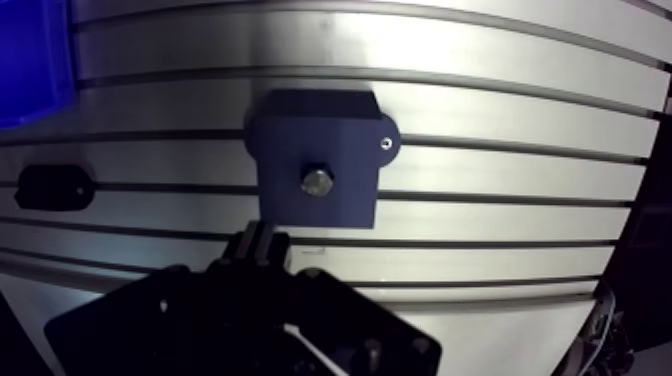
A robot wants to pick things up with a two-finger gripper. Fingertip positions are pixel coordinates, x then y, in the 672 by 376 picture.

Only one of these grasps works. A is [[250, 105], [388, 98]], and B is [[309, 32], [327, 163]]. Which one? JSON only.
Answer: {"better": "A", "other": "finger_hits_object"}

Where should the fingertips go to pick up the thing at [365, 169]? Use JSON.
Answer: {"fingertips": [[250, 160], [387, 163]]}

